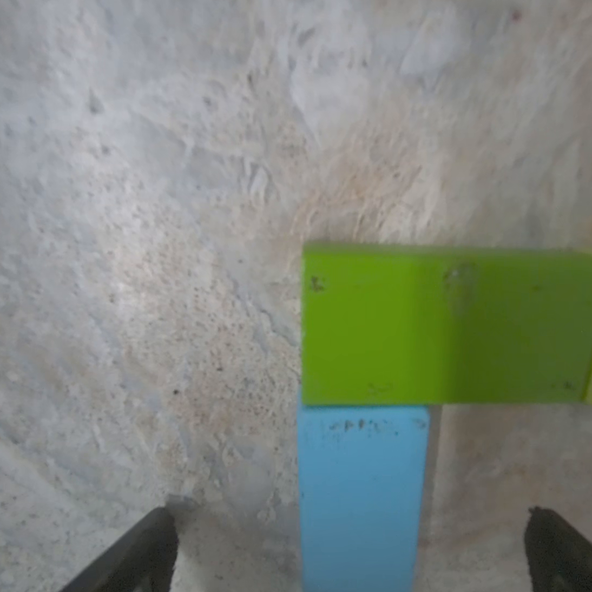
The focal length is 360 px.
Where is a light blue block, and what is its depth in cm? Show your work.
Position in the image: (360, 511)
Edge pixels: (300, 513), (420, 513)
Apparent size = 420 − 300 = 120 px
Real size ≈ 2.9 cm
Depth = focal length × real size / apparent size = 360 × 2.9 / 120 = 8.7 cm
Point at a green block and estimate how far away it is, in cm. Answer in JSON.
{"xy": [447, 324], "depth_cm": 7.5}
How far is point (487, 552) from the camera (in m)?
0.114
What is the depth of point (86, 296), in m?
0.080
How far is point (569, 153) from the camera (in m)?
0.081
